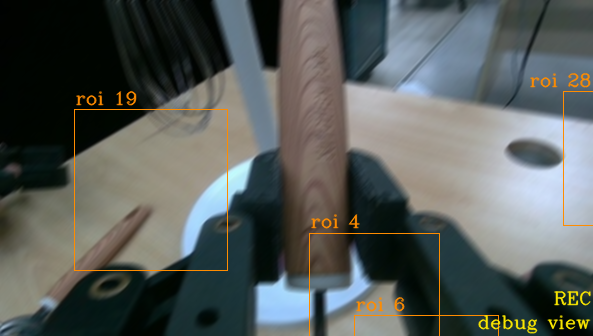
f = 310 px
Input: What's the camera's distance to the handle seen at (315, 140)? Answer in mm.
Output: 93
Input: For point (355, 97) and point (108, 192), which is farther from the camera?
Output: point (355, 97)
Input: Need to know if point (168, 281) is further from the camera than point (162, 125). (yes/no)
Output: No
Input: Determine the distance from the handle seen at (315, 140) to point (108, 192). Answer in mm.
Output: 380
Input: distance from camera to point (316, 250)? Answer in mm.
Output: 87
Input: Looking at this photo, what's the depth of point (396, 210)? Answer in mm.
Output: 74
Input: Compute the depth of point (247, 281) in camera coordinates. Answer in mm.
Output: 54
